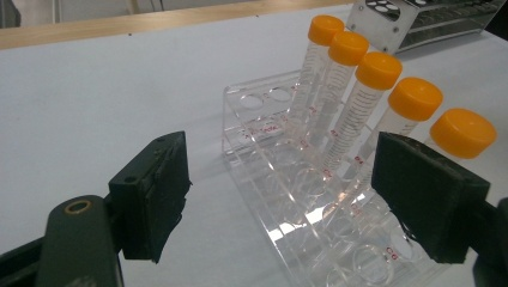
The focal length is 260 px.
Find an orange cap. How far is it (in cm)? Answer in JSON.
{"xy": [463, 132], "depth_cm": 11.0}
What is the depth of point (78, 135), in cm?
23.3
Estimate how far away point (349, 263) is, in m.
0.12
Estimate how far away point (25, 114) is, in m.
0.24
